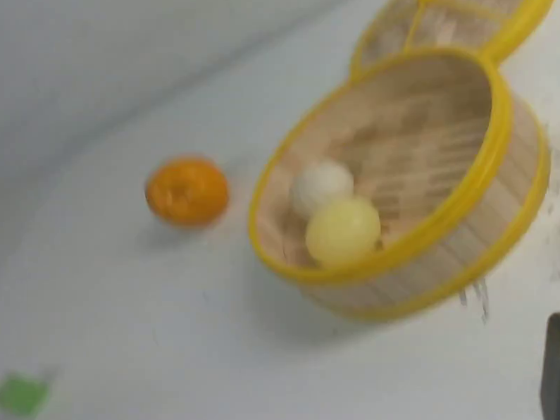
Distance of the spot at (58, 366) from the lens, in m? The depth is 0.622 m.
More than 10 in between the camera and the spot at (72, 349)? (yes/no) Yes.
